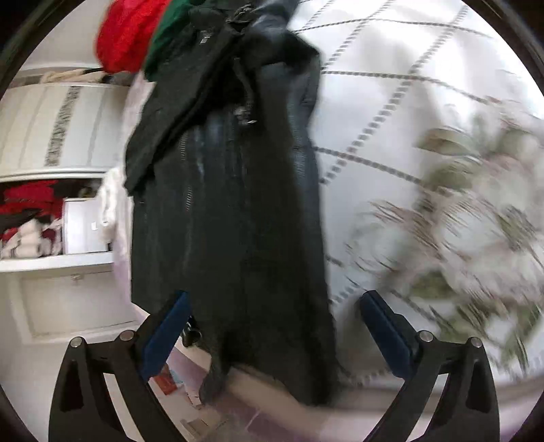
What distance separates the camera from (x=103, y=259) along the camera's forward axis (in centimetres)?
123.9

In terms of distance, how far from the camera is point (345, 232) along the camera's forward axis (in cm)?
12.5

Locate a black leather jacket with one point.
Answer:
(231, 211)

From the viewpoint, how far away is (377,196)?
0.364ft

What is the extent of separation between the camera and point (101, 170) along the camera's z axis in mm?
1172

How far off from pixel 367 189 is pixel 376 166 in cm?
1.5

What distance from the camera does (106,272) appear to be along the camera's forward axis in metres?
1.97

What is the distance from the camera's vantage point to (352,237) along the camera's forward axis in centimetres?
12.2

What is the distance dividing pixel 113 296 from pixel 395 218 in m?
3.00

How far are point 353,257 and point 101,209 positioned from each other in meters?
0.95

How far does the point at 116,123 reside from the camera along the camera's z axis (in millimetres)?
1237

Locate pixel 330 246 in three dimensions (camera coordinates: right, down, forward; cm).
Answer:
(3.5, 1.0, 13.2)

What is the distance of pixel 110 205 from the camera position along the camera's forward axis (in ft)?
2.26

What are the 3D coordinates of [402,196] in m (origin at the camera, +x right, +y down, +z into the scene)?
(0.072, -0.020, 0.101)
